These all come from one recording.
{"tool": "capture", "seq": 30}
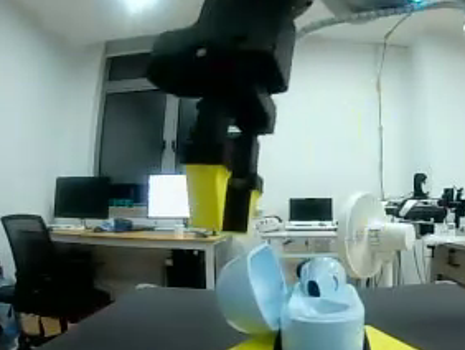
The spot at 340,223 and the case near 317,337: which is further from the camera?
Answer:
The spot at 340,223
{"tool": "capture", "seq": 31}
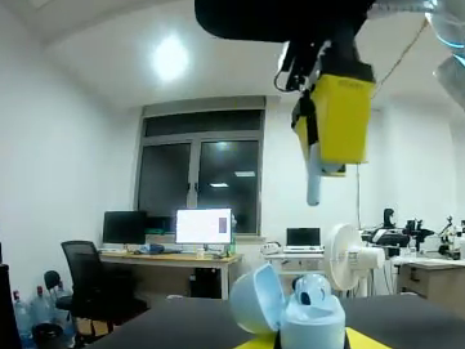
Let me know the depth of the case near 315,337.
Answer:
Approximately 0.08 metres
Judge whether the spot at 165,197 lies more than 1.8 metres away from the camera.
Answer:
Yes
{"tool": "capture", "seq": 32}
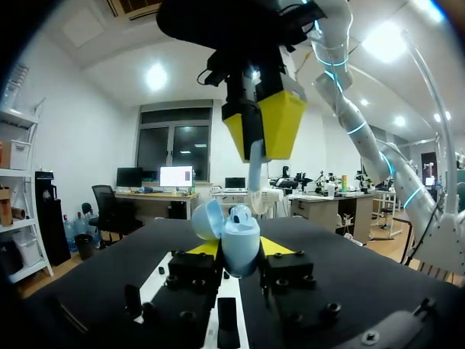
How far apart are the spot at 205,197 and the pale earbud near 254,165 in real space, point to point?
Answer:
Approximately 2.62 metres
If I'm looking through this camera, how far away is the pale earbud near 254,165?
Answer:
Approximately 0.09 metres
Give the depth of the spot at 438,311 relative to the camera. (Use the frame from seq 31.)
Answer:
Approximately 0.39 metres
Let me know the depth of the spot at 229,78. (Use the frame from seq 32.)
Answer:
Approximately 0.12 metres
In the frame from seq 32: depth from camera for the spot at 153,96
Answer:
Approximately 2.45 metres
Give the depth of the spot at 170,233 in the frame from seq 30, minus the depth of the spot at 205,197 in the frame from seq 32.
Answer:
-0.49 metres
